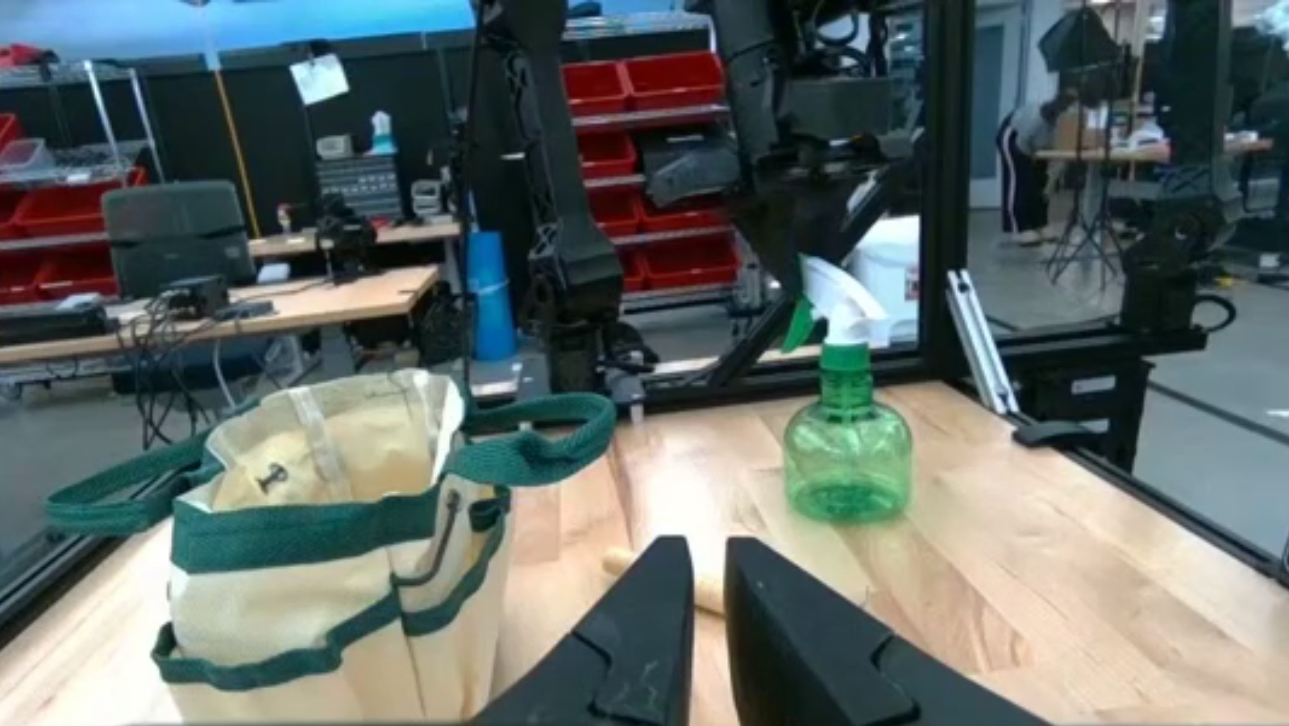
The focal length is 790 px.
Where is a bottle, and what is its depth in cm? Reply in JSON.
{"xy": [845, 434], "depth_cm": 50.1}
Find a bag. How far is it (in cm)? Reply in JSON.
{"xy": [339, 528], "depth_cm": 25.7}
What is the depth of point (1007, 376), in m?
0.775
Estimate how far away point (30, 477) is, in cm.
312.5
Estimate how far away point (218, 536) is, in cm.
24.9
